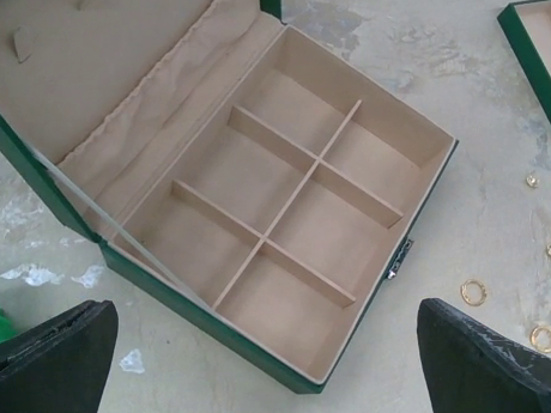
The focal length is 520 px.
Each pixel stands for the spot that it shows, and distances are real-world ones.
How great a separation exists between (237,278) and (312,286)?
0.190 ft

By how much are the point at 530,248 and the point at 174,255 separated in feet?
1.032

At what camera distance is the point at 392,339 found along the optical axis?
0.403 m

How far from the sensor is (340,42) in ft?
1.620

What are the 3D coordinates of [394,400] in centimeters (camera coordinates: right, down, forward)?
(9.2, 14.9, 38.7)

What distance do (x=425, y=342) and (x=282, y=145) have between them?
0.293 metres

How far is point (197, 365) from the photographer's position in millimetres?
368

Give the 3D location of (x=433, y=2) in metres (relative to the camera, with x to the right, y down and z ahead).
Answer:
(0.164, -0.212, 0.536)

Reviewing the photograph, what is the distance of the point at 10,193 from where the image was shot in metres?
0.385

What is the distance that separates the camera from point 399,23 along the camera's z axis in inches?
20.38

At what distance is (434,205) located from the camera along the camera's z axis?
453mm

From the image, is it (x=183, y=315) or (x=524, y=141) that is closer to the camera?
(x=183, y=315)

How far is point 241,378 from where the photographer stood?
371mm

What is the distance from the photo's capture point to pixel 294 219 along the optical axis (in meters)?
0.415

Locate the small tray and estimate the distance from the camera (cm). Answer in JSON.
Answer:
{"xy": [548, 86], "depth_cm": 50.7}

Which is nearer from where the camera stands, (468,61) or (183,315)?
(183,315)

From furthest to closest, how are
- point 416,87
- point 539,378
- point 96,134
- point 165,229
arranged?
point 416,87 > point 165,229 > point 96,134 > point 539,378

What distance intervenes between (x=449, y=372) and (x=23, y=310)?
326 mm
